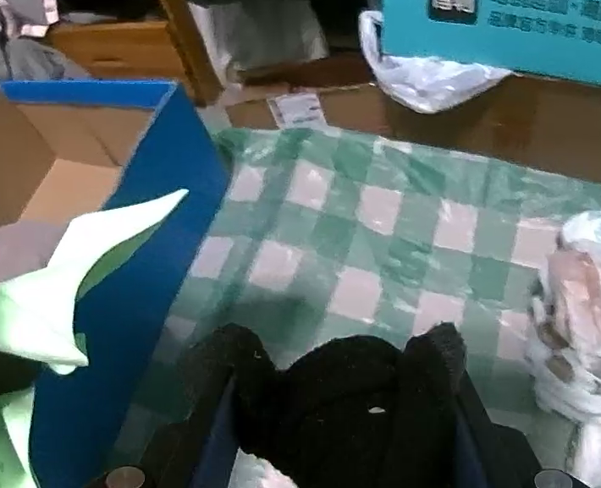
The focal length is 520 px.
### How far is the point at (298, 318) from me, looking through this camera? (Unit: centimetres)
34.3 cm

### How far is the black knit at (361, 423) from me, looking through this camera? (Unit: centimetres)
10.2 cm

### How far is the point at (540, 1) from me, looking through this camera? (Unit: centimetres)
43.1 cm

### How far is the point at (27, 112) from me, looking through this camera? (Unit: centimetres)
44.2 cm

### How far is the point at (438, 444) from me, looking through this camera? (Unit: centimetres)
9.5 cm

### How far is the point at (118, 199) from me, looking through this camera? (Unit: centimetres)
29.6 cm

